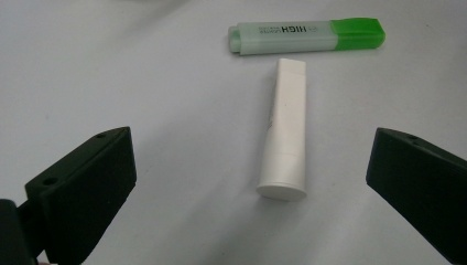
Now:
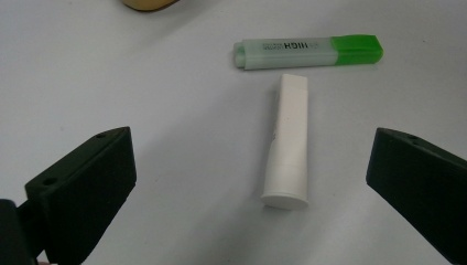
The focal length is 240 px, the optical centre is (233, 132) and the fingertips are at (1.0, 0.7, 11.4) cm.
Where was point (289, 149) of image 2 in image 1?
[287, 137]
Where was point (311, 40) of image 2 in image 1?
[309, 23]
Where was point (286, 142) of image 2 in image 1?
[284, 130]
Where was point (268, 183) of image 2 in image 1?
[264, 173]
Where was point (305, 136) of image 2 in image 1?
[303, 123]
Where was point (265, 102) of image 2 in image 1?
[262, 89]
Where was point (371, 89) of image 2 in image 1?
[372, 75]
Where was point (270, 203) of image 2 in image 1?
[266, 194]
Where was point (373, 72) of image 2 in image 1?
[375, 57]
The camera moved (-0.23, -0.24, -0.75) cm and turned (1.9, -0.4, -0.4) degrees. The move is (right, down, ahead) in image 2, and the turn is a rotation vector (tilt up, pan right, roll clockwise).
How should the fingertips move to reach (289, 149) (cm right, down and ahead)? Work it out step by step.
Same point in image 1: (287, 137)
Lens distortion: small
Corrected for the turn = (287, 137) rotated by (-1.9, 0.4, 0.4) degrees = (289, 145)
Shift in y = 145 - 149 = -4 px, too small to triangulate
Depth ~ 14.1 cm
Right of the camera = (x - centre x) * depth / focal length = (289 - 233) * 14.1 / 240 = 3.3 cm
Down from the camera = (y - centre y) * depth / focal length = (149 - 132) * 14.1 / 240 = 1.0 cm
Offset = (right, down, depth) - fingertips = (3.3, 1.0, 14.1) - (1.0, 0.7, 11.4) = (2.3, 0.3, 2.7) cm
Would the fingertips close on that exact spot? no
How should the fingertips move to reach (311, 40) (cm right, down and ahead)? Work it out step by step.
Same point in image 1: (309, 23)
Lens distortion: small
Corrected for the turn = (309, 23) rotated by (-1.9, 0.4, 0.4) degrees = (310, 33)
Shift in y = 33 - 40 = -7 px, too small to triangulate
Depth ~ 19.6 cm
Right of the camera = (x - centre x) * depth / focal length = (311 - 233) * 19.6 / 240 = 6.4 cm
Down from the camera = (y - centre y) * depth / focal length = (40 - 132) * 19.6 / 240 = -7.5 cm
Offset = (right, down, depth) - fingertips = (6.4, -7.5, 19.6) - (1.0, 0.7, 11.4) = (5.4, -8.2, 8.2) cm
Would the fingertips close on that exact spot? no
